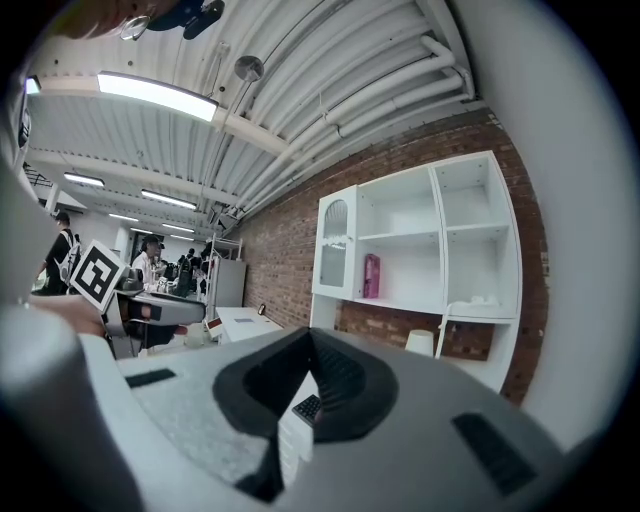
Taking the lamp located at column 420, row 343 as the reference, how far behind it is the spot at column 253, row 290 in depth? Measured from the camera, the spot at column 253, row 290 sits behind the lamp located at column 420, row 343 by 1.75 m.
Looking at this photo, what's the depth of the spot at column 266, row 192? Relative to the camera, the spot at column 266, row 192 sits at a depth of 2.04 m.
